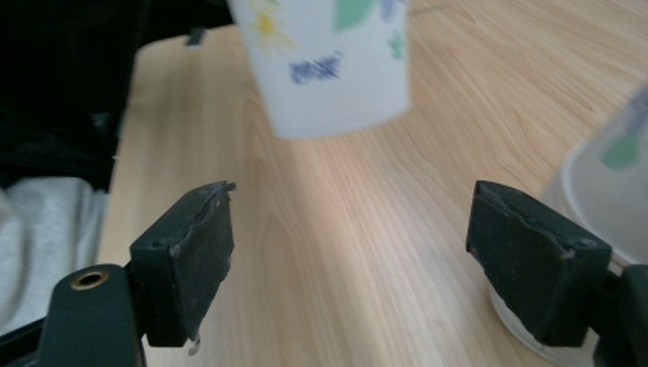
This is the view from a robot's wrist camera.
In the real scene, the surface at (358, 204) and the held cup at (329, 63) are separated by 15.6 cm, point to point.
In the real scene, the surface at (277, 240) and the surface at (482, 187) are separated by 16.3 cm, point to point.
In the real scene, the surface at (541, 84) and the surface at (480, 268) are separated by 20.7 cm, point to point.
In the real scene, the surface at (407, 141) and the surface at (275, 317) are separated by 17.1 cm, point to point.
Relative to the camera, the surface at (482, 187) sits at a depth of 9.0 cm.
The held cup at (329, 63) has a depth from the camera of 9.7 cm.
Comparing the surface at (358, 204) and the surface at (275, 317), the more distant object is the surface at (358, 204).
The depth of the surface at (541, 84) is 30.7 cm.
